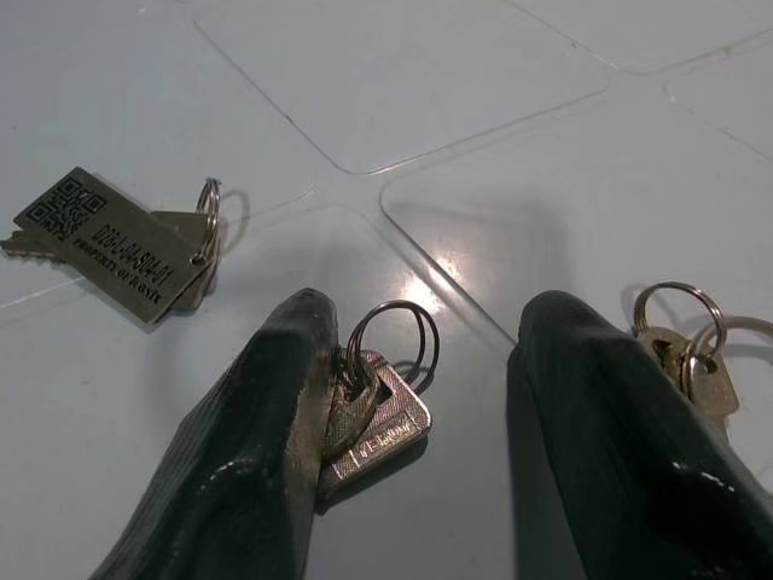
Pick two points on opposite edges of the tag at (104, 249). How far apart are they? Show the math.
True size: about 2.1 cm
Endpoints: (85, 276), (138, 206)
Size in pixels = sqrt((138 - 85)^2 + (276 - 206)^2) = 88 px
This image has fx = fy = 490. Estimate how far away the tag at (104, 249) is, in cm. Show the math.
Depth = focal length * true size / size in pixels = 490 * 2.1 / 88 = 11.7 cm
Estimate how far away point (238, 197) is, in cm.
12.9
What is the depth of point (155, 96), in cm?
14.8
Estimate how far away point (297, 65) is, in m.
0.161
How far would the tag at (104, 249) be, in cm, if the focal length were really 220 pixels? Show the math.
Depth = focal length * true size / size in pixels = 220 * 2.1 / 88 = 5.2 cm
